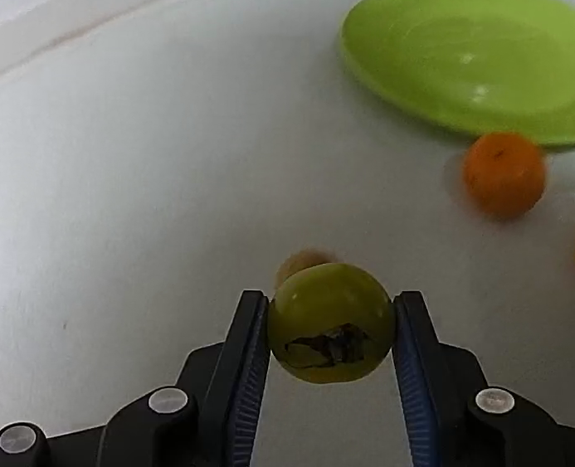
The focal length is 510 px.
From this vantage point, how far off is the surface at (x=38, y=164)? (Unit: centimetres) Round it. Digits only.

29

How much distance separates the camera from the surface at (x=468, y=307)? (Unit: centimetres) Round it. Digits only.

21

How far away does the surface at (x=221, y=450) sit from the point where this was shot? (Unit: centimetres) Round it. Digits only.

7

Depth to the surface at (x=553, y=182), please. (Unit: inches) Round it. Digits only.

10

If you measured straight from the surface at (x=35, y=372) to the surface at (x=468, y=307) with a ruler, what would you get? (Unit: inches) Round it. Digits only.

8

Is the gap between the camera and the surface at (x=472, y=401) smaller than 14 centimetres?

yes

